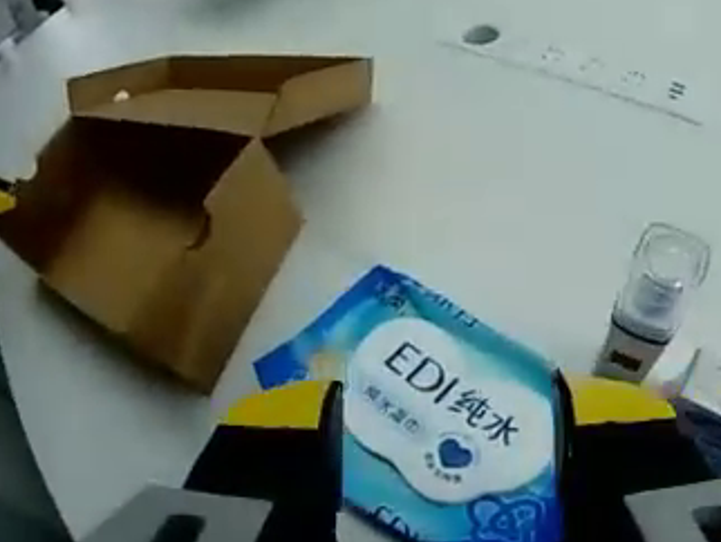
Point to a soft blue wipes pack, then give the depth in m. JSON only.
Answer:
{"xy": [446, 422], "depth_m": 0.212}

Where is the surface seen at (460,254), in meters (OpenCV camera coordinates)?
(0.065, -0.011, 0.307)

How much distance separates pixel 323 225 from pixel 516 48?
260 mm

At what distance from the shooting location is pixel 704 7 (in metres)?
0.365

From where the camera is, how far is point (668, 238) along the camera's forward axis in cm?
14.2

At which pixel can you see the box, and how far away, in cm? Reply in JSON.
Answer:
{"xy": [164, 209], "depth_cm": 41.5}

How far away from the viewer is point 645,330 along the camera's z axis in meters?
0.158

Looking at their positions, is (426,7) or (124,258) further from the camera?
(426,7)

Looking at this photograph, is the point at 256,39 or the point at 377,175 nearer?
the point at 377,175

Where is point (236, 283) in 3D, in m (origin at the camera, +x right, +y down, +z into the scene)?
(-0.082, 0.010, 0.305)

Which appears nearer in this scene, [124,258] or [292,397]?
[292,397]

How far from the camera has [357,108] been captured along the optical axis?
16.54 inches

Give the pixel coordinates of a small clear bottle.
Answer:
(652, 296)

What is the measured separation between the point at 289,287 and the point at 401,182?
116mm

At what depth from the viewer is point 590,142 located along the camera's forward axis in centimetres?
32.1

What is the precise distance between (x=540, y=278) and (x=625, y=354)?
103 millimetres

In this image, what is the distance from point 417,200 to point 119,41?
0.778 meters

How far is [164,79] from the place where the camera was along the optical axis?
50.7 centimetres

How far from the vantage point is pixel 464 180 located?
1.110 feet

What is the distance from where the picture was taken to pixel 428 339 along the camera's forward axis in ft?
0.783
